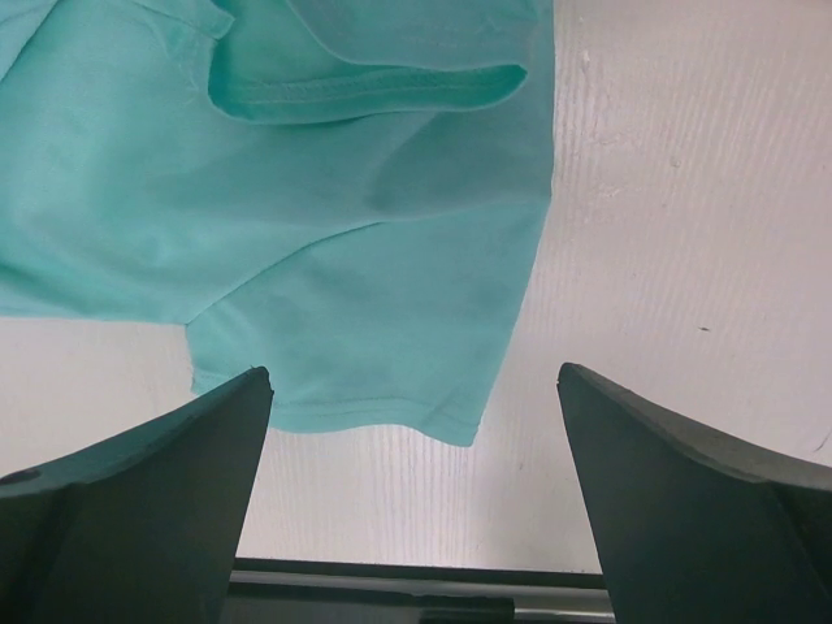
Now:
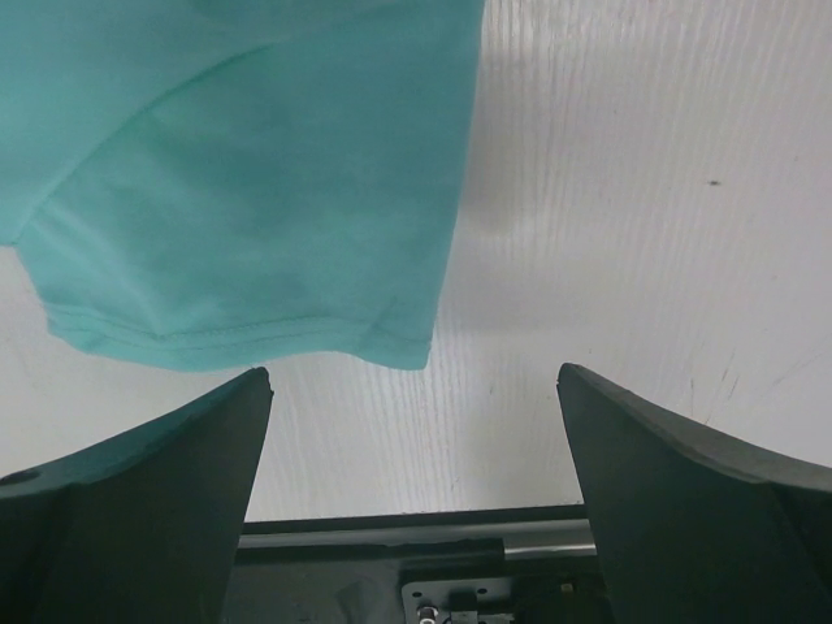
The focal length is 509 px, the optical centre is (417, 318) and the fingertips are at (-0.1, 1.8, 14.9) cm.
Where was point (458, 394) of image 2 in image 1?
[493, 468]
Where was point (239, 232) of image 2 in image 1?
[351, 332]
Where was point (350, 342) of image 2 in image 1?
[415, 419]
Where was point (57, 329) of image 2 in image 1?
[198, 388]
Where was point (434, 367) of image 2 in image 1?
[478, 446]
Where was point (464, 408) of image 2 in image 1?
[496, 480]
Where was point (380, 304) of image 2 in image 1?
[444, 393]
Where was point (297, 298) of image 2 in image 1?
[382, 383]
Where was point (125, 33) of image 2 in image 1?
[307, 201]
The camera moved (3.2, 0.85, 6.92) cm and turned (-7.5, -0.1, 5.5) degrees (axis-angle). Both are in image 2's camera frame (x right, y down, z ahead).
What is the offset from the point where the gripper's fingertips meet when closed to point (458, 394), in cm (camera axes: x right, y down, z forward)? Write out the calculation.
Match in image 1: (493, 468)
Lens distortion: small
Corrected for the turn = (493, 468) rotated by (7.5, 0.1, -5.5) degrees = (502, 390)
Shift in x = 502 - 458 = 44 px
Pixels from centre = 502 - 417 = 85 px
Depth = (focal length · move right - pixels from centre · move ahead) / shift = (509 · 3.2 - 85 · 6.92) / 44 = (1628.8 - 588.2) / 44 = 1040.6 / 44 = 23.6 cm
Right of the camera = (x - centre x) · depth / focal length = (458 - 417) · 23.6 / 509 = 1.9 cm
Down from the camera = (y - centre y) · depth / focal length = (394 - 318) · 23.6 / 509 = 3.5 cm
From the fingertips = (right, down, depth) - fingertips = (1.9, 3.5, 23.6) - (-0.1, 1.8, 14.9) = (2.0, 1.7, 8.7) cm
Between the fingers? no
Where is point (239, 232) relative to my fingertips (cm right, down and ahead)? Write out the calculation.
Match in image 1: (351, 332)
Lens distortion: small
Corrected for the turn = (351, 332) rotated by (7.5, 0.1, -5.5) degrees = (350, 272)
Shift in x = 350 - 239 = 111 px
Pixels from centre = 350 - 417 = -67 px
Depth = (focal length · move right - pixels from centre · move ahead) / shift = (509 · 3.2 - (-67) · 6.92) / 111 = (1628.8 - (-463.64)) / 111 = 2092.44 / 111 = 18.9 cm
Right of the camera = (x - centre x) · depth / focal length = (239 - 417) · 18.9 / 509 = -6.6 cm
Down from the camera = (y - centre y) · depth / focal length = (232 - 318) · 18.9 / 509 = -3.2 cm
From the fingertips = (right, down, depth) - fingertips = (-6.6, -3.2, 18.9) - (-0.1, 1.8, 14.9) = (-6.5, -5.0, 4.0) cm
Between the fingers? no
